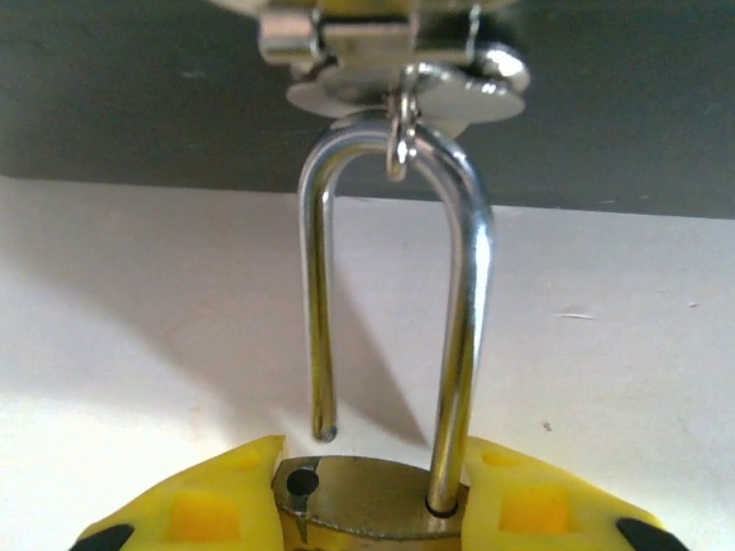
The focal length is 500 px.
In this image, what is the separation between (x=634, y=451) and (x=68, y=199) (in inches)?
5.50

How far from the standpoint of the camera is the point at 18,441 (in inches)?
4.77

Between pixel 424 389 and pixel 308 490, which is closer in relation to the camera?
pixel 308 490

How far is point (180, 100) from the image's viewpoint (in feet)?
0.24

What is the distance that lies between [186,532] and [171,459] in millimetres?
49

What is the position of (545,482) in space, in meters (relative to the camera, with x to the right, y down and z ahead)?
(0.026, 0.031, 0.073)

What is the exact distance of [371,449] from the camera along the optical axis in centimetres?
10.3

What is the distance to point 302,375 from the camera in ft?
0.35

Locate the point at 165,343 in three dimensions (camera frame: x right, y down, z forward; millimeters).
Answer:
(-47, 16, 115)

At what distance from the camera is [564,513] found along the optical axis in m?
0.07

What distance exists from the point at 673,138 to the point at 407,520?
0.218ft

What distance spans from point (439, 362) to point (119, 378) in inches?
2.97

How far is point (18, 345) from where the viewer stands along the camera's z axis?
0.405 ft

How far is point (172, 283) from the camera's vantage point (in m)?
0.12

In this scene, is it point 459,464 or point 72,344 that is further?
point 72,344

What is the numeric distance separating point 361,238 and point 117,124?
0.05 metres

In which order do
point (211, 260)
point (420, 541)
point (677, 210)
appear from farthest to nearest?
point (211, 260) → point (677, 210) → point (420, 541)

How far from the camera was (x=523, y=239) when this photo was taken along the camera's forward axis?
101 mm

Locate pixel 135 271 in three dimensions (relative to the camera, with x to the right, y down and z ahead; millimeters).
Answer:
(-55, -1, 118)

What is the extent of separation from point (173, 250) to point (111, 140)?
3.1 cm

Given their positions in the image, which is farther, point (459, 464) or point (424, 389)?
point (424, 389)

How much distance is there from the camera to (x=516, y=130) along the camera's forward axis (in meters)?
0.07

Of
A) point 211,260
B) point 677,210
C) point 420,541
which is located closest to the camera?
point 420,541
